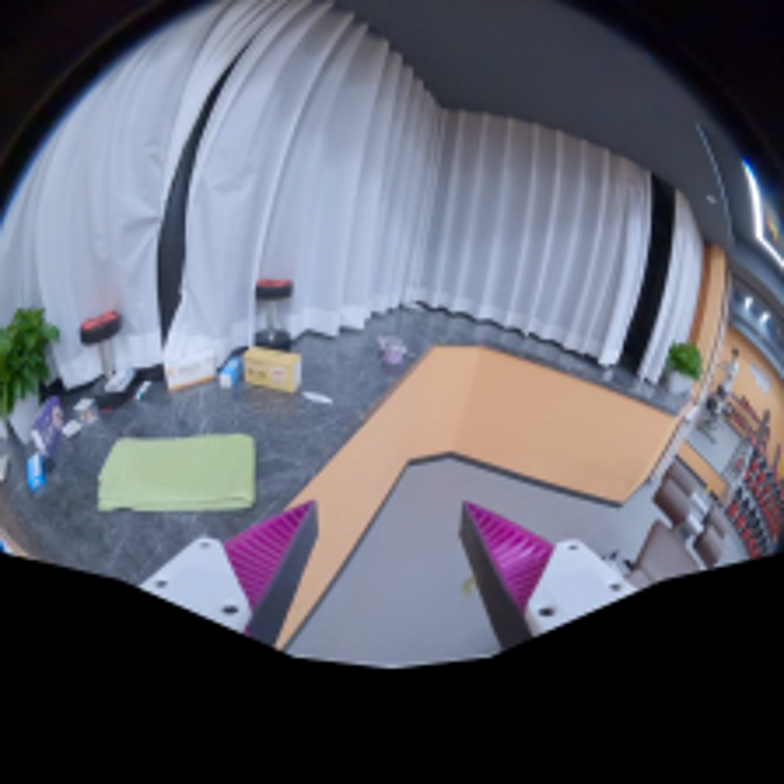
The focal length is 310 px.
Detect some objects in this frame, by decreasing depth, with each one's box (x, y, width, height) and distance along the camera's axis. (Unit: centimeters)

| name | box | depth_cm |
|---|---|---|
| white curtain | [416, 112, 235, 252] | 164.8 |
| black stool with red seat | [256, 280, 38, 70] | 96.7 |
| yellow cardboard box | [245, 346, 56, 46] | 85.2 |
| blue and white package | [217, 357, 25, 31] | 83.6 |
| white cardboard box | [164, 354, 53, 38] | 80.2 |
| green folded towel | [98, 434, 158, 77] | 51.9 |

